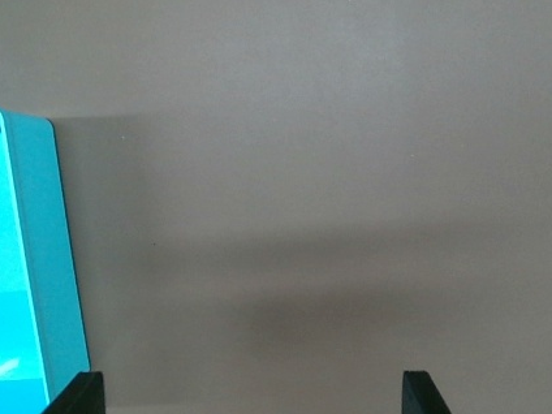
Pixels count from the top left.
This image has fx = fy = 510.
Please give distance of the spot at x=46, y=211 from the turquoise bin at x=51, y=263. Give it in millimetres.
Somewhere around 53 mm.
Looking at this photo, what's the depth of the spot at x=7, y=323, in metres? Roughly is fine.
It's about 0.59 m away.
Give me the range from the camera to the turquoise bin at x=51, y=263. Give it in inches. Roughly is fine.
The camera is 20 in from the turquoise bin at x=51, y=263.
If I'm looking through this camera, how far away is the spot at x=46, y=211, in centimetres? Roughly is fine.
Depth: 51 cm.
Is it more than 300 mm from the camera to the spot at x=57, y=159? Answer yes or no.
yes
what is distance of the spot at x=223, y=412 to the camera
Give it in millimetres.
That's 590 mm.
